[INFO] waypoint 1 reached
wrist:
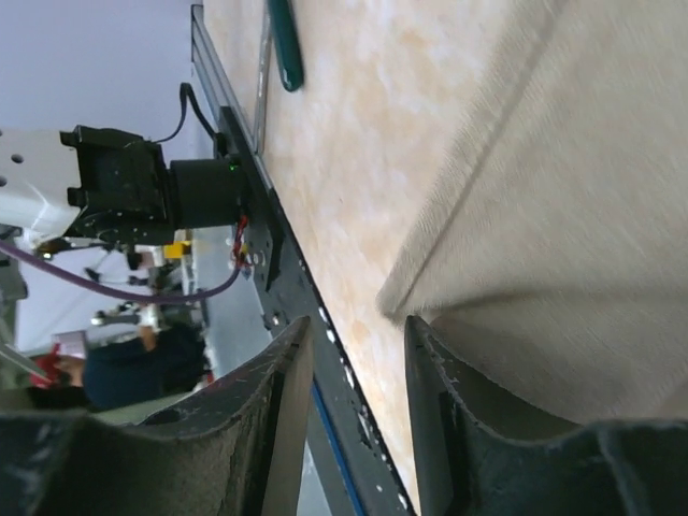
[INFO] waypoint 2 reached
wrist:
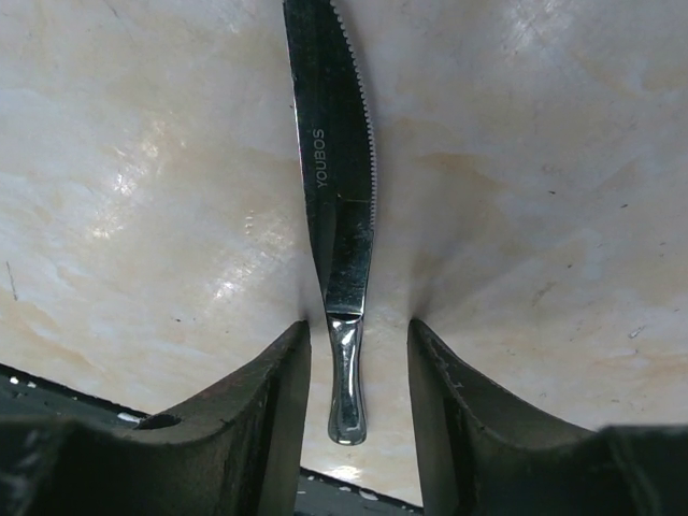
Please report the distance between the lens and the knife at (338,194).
It's 106 millimetres away.
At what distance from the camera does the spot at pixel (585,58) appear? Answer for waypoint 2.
About 82 millimetres.
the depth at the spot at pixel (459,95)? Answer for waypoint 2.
Roughly 89 millimetres from the viewpoint.
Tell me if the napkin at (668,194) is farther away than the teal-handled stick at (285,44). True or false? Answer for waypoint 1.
false
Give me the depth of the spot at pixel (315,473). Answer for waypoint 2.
Roughly 252 millimetres.
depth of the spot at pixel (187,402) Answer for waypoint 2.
I'd estimate 84 millimetres.
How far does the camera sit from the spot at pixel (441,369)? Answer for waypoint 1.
The camera is 97 millimetres from the spot at pixel (441,369).
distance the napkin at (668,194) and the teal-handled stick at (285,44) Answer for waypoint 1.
They're about 248 millimetres apart.
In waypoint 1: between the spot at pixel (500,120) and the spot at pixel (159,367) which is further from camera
The spot at pixel (159,367), I'd say.
